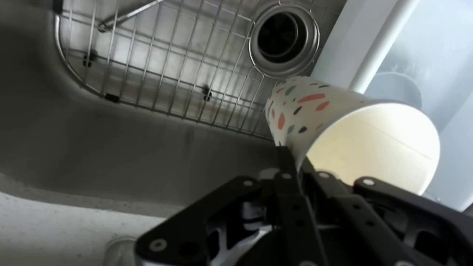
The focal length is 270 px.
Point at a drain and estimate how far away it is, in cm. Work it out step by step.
Pixel: (285, 36)
Edge pixels: (249, 41), (318, 41)
Size in pixels = 318 - 249 = 69 px
Real size ~ 12.0 cm
Distance from the camera = focal length * real size / size in pixels = 270 * 12.0 / 69 = 47.0 cm
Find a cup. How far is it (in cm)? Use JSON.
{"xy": [362, 136], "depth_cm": 20.2}
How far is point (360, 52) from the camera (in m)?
0.33
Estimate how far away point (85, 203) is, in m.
0.28
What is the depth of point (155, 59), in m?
0.44
